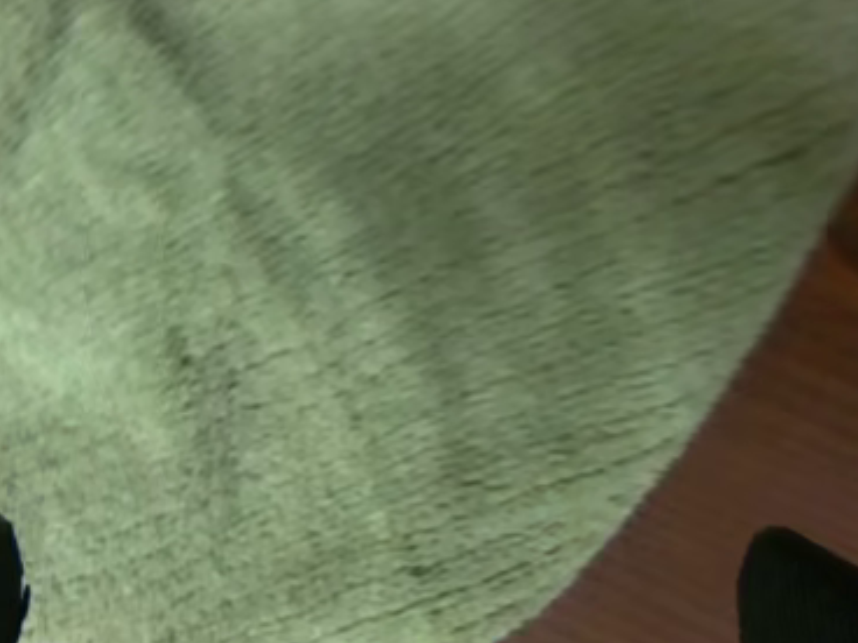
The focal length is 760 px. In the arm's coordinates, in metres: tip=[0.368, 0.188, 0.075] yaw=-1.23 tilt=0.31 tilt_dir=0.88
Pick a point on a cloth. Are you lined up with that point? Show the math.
Cloth: pixel (257, 213)
Where the gripper would land: (427, 416)
Error right in the image: about -0.037 m
Error up in the image: about 0.043 m
Image right, in the arm's axes = (cos(yaw), sin(yaw)) = (cos(-1.23), sin(-1.23)) = (0.334, -0.942)
Image up, in the arm's axes = (-sin(yaw), cos(yaw)) = (0.942, 0.334)
Move = error right * image right + error up * image up = -0.037 * (0.334, -0.942) + 0.043 * (0.942, 0.334) = (0.028, 0.049) m
Goal = tip + move = (0.368, 0.188) + (0.028, 0.049) = (0.396, 0.237) m
Length of the move = sqrt(0.028^2 + 0.049^2) = 0.056 m
Lined up (within 0.02 m)? 0.056 >= 0.02, so no
